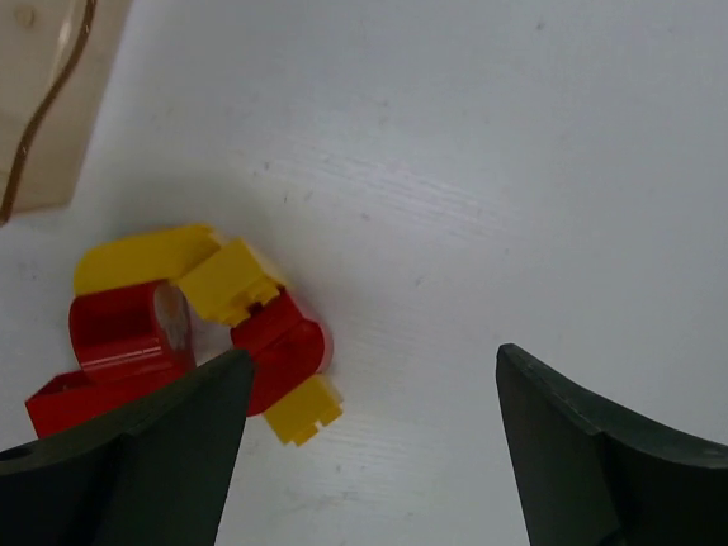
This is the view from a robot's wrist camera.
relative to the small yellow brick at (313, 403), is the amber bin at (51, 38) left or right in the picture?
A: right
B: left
B
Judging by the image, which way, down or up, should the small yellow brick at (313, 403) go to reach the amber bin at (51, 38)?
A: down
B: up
B
